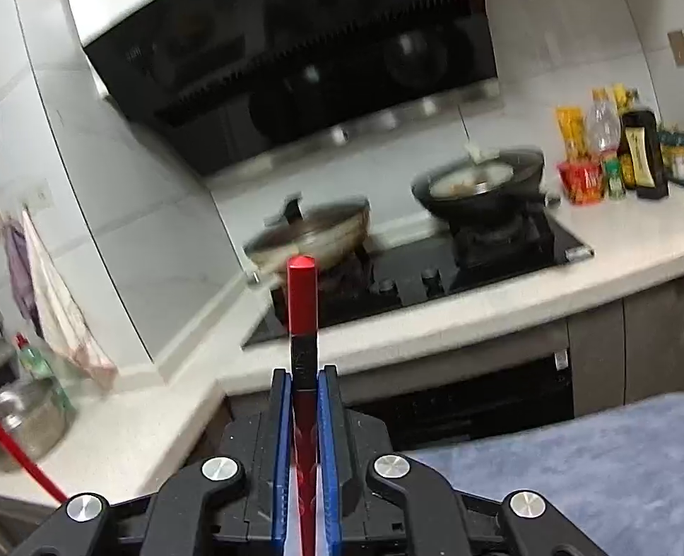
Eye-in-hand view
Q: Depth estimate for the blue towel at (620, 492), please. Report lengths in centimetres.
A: 33.9 centimetres
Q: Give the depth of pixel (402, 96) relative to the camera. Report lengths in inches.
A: 41.9 inches
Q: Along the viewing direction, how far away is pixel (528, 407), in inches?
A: 30.7 inches
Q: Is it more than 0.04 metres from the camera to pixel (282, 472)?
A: yes
